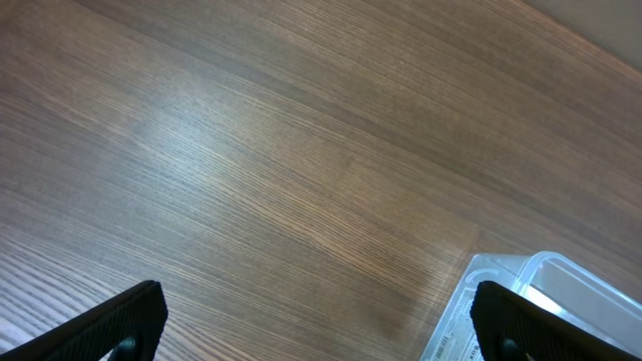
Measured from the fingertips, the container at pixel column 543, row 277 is 37.3 centimetres away.
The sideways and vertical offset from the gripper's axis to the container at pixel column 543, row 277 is 24.9 centimetres right and 18.3 centimetres down.
